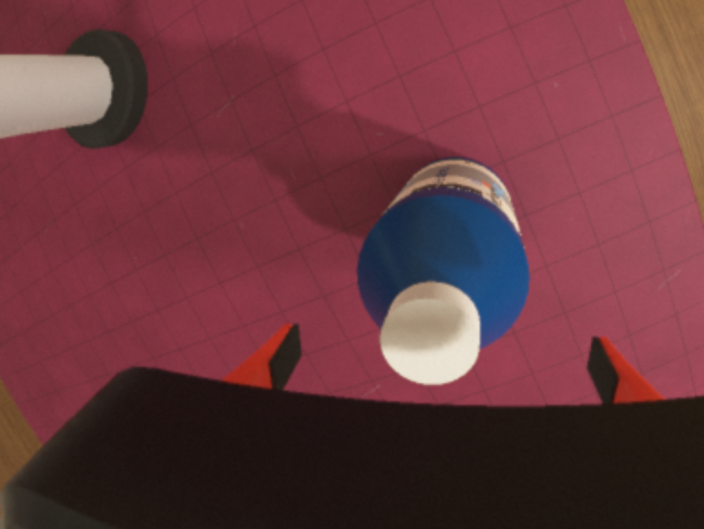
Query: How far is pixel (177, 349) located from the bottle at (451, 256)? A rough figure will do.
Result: Close to 12 in.
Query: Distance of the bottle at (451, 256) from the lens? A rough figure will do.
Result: Close to 6 in.
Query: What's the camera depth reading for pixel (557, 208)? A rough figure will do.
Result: Maybe 11 in.
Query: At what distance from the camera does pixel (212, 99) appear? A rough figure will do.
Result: Estimated at 12 in.
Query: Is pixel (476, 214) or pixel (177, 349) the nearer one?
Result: Pixel (476, 214), by the look of it.
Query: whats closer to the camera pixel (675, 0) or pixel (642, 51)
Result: Pixel (642, 51).
